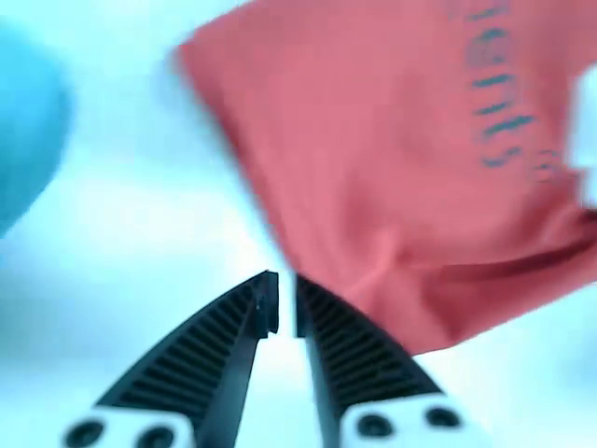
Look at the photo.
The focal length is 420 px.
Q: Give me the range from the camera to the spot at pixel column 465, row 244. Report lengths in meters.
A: approx. 0.172 meters
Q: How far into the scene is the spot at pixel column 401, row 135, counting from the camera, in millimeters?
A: approx. 149 millimeters
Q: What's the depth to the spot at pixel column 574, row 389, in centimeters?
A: approx. 21.3 centimeters
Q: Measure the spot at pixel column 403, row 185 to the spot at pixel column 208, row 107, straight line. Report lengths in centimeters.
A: approx. 7.5 centimeters
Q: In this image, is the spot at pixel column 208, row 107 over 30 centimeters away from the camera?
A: no
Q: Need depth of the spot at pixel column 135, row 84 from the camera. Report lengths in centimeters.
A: approx. 13.5 centimeters
